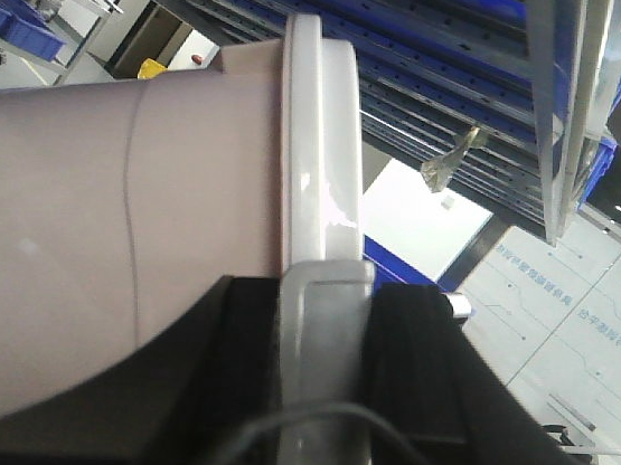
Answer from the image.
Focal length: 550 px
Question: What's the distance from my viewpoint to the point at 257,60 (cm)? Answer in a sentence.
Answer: I'd estimate 13.4 centimetres.

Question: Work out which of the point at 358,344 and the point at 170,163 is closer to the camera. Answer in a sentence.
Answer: The point at 358,344 sits closer.

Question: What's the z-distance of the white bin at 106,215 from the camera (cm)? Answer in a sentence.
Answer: I'd estimate 12.7 centimetres.

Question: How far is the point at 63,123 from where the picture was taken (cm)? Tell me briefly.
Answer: About 13.6 centimetres from the camera.

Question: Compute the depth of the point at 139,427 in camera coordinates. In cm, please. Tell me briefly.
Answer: Estimated at 6.5 centimetres.

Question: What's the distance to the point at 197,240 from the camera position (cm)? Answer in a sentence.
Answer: The point at 197,240 sits about 12.6 centimetres away.

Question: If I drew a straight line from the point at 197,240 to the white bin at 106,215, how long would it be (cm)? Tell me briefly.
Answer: Roughly 2.2 centimetres in a straight line.

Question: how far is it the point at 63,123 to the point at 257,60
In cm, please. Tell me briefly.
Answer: Close to 5.0 centimetres.

